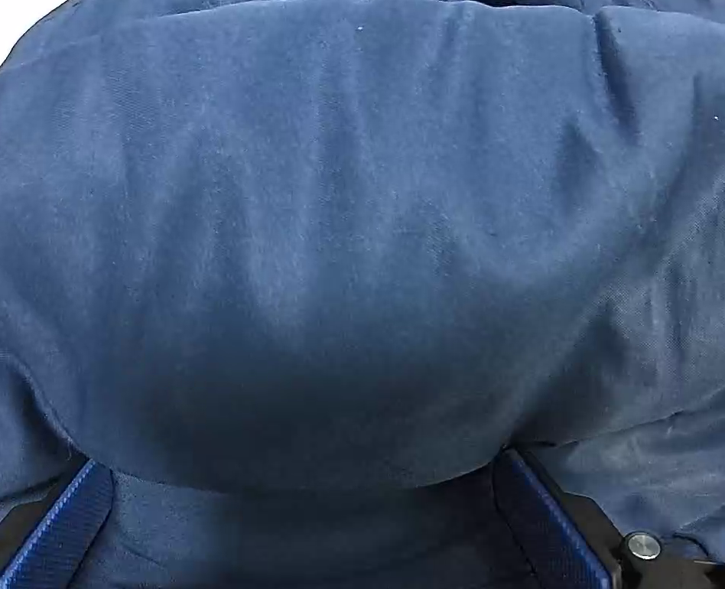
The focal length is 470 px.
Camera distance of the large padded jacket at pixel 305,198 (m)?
About 0.076 metres from the camera.
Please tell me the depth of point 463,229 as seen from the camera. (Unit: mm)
It's about 76 millimetres away.
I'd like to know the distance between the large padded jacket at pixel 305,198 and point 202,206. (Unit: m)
About 0.018 metres.
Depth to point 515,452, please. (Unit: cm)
Roughly 10.2 centimetres from the viewpoint.
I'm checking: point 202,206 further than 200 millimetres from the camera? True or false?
false
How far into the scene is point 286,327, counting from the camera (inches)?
Its depth is about 2.9 inches.
